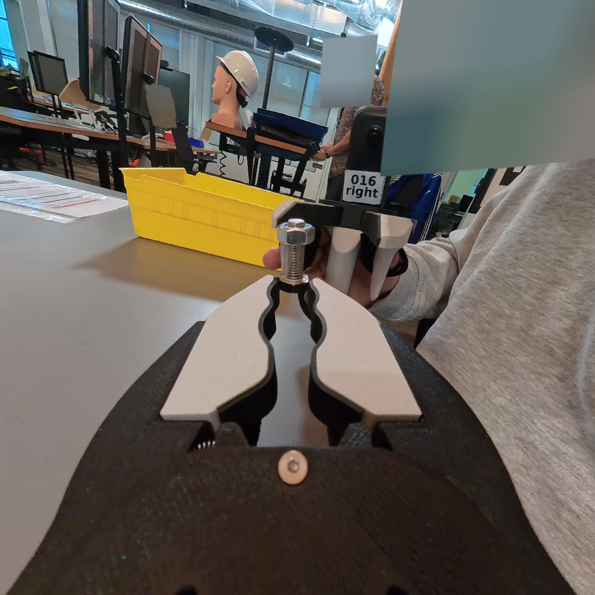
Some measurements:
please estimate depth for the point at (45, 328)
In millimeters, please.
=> approximately 217 millimeters
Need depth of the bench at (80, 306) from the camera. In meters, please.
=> approximately 0.251 meters
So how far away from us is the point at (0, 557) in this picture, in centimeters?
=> approximately 10.7 centimeters
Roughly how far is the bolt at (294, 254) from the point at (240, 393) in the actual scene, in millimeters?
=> approximately 76 millimeters
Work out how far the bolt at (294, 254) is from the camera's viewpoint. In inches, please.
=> approximately 5.0 inches
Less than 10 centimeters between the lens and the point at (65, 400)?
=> no
